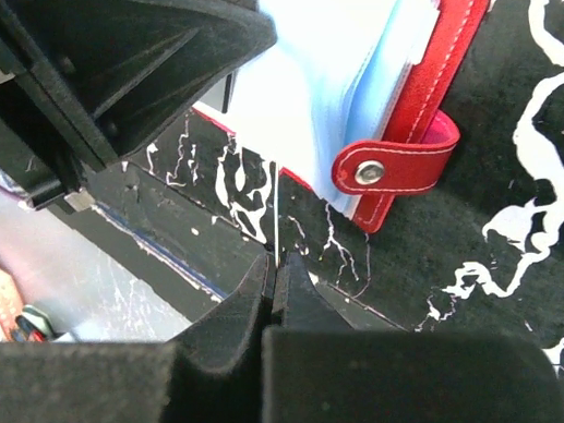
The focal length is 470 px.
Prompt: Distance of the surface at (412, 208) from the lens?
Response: Looks like 188 millimeters.

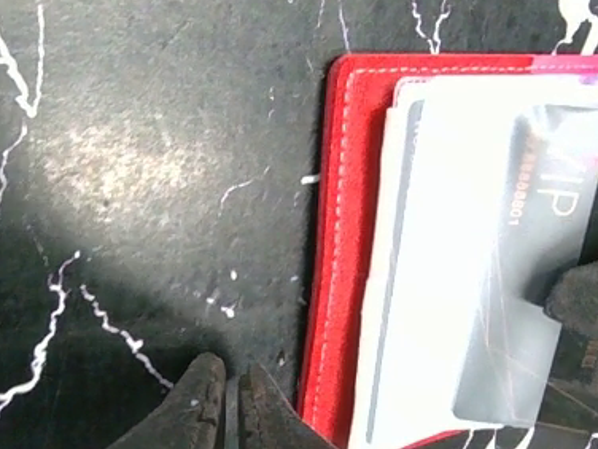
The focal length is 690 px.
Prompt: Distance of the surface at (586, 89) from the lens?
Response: Looks like 182 millimeters.

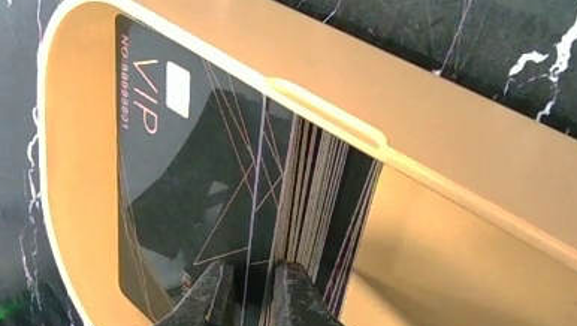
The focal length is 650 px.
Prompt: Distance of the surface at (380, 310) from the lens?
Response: Looks like 155 millimeters.

